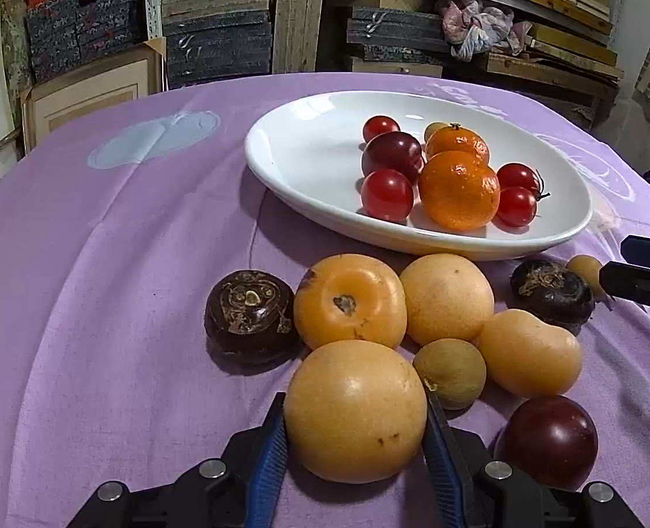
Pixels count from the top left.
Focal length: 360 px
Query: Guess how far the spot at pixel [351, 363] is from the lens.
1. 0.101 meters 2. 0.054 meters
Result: 1
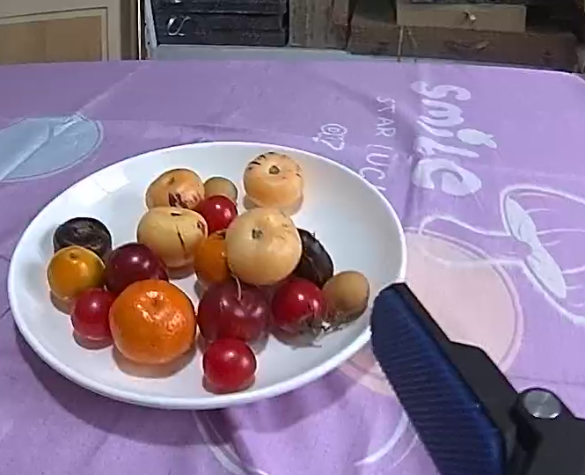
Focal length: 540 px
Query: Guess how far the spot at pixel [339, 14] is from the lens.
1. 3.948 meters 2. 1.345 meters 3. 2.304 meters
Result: 2
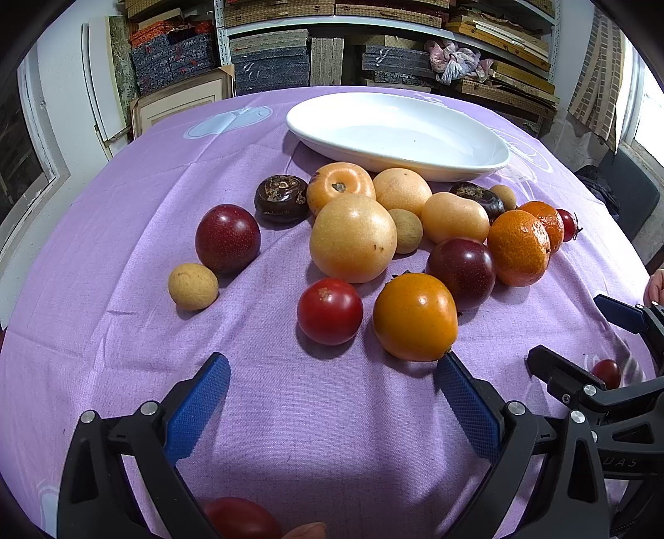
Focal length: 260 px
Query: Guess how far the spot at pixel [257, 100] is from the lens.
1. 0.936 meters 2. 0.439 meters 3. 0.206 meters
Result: 2
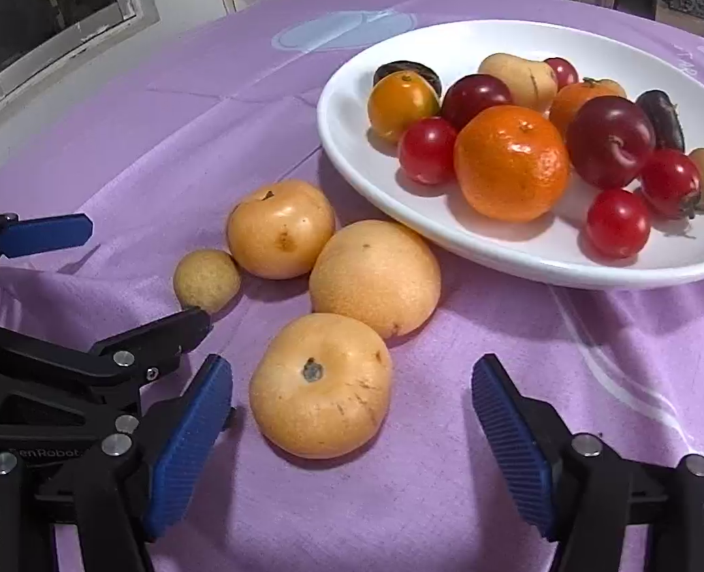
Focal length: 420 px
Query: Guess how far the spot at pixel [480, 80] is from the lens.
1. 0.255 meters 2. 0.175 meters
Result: 2
